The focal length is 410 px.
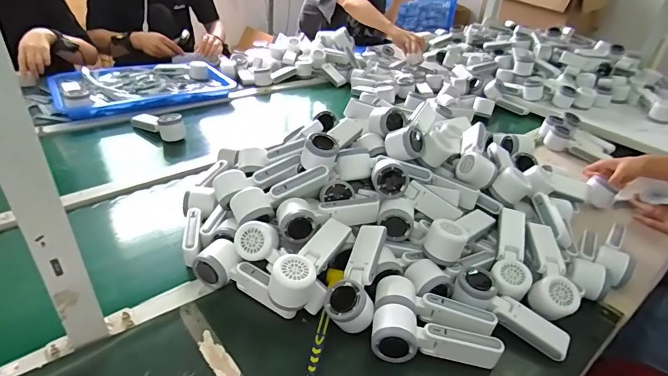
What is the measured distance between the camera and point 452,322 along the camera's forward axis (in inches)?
22.60

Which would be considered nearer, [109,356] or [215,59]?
[109,356]

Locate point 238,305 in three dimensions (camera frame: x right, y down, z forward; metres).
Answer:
(-0.139, 0.171, 0.593)

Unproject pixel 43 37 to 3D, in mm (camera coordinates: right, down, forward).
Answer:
(-826, -428, 1162)

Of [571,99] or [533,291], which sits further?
[571,99]

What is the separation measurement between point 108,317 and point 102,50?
124.9cm

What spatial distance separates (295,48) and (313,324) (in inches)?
47.42

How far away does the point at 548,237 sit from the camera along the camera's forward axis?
0.661 metres

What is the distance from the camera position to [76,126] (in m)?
1.018

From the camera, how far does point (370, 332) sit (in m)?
0.547

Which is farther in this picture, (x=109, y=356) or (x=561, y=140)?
(x=561, y=140)

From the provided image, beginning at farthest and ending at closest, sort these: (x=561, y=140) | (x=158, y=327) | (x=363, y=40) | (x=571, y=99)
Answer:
(x=363, y=40) > (x=571, y=99) > (x=561, y=140) > (x=158, y=327)

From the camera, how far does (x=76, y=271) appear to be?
1.516 feet

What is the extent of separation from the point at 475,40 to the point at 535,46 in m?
0.281

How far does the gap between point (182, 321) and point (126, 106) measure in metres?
0.755

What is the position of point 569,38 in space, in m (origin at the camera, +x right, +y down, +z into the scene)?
(0.887, -0.565, 1.539)

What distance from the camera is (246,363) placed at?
1.707ft

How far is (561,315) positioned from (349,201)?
1.158 ft

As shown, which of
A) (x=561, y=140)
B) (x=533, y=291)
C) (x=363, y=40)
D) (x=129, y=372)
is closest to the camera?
(x=129, y=372)

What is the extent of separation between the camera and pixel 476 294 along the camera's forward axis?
0.598 m

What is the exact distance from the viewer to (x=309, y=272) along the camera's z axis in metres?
0.533

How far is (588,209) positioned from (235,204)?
788mm

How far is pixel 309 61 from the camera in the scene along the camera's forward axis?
1.447 meters
